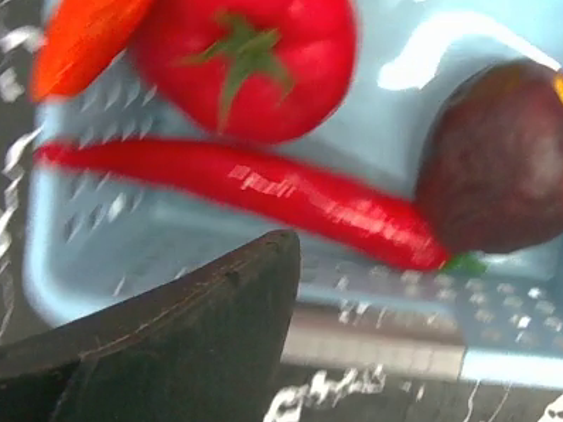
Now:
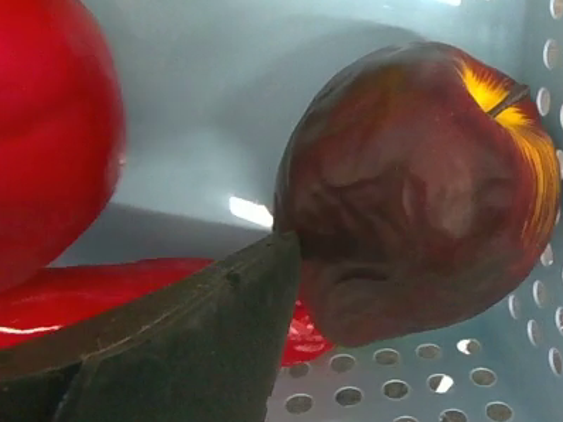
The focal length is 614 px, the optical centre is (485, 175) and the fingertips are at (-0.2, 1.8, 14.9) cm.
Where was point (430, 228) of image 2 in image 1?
[522, 167]
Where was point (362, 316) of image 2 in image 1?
[469, 222]
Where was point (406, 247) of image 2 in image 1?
[505, 177]
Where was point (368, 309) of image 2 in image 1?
[474, 217]
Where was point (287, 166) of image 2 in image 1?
[432, 131]
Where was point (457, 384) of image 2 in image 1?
[524, 307]
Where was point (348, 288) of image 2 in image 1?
[463, 200]
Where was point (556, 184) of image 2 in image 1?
out of view
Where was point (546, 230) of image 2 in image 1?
out of view
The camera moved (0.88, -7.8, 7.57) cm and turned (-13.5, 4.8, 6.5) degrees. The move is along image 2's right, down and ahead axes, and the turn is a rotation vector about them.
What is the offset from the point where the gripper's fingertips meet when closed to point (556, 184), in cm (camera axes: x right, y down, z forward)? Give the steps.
Same point in image 1: out of view, so can't triangulate
Estimated depth ≈ 16.8 cm
Right of the camera = (x − centre x) × depth / focal length = (556 − 485) × 16.8 / 614 = 1.9 cm
Down from the camera = (y − centre y) × depth / focal length = (184 − 175) × 16.8 / 614 = 0.2 cm
From the fingertips = (right, down, depth) − fingertips = (1.9, 0.2, 16.8) − (-0.2, 1.8, 14.9) = (2.1, -1.6, 1.9) cm
Between the fingers? no
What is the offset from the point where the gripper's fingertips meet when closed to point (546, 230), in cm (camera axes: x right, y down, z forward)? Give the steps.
Same point in image 1: out of view, so can't triangulate
Estimated depth ≈ 16.4 cm
Right of the camera = (x − centre x) × depth / focal length = (546 − 485) × 16.4 / 614 = 1.6 cm
Down from the camera = (y − centre y) × depth / focal length = (230 − 175) × 16.4 / 614 = 1.5 cm
From the fingertips = (right, down, depth) − fingertips = (1.6, 1.5, 16.4) − (-0.2, 1.8, 14.9) = (1.8, -0.3, 1.5) cm
Between the fingers? maybe
